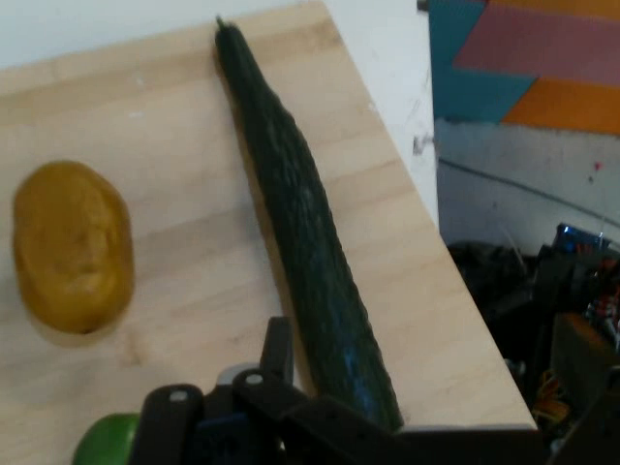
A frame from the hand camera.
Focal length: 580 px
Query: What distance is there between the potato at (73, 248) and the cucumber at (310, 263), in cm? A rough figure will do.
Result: 12
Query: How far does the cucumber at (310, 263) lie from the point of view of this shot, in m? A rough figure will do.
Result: 0.32
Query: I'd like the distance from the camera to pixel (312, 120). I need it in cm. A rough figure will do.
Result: 39
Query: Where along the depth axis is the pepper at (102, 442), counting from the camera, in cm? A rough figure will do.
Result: 25
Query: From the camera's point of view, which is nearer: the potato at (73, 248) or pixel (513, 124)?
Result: potato at (73, 248)
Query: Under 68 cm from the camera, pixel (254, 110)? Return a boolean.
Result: True
